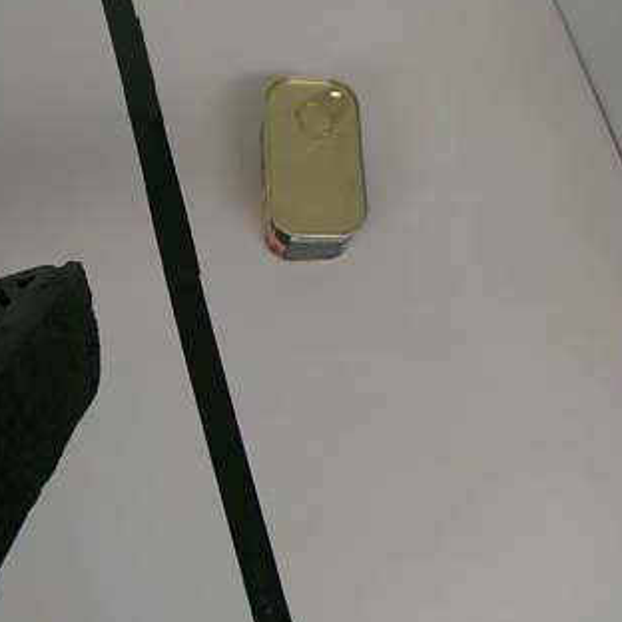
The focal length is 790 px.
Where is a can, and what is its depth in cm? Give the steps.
Position in the image: (310, 138)
Edge pixels: (308, 81), (318, 258)
Span in pixels = √((318 - 308)² + (258 - 81)²) = 177 px
Real span ≈ 10.4 cm
Distance from the camera = focal length × real span / span in pixels = 790 × 10.4 / 177 = 46.4 cm
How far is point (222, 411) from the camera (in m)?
0.427
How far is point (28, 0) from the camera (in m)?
0.487
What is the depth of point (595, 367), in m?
0.495
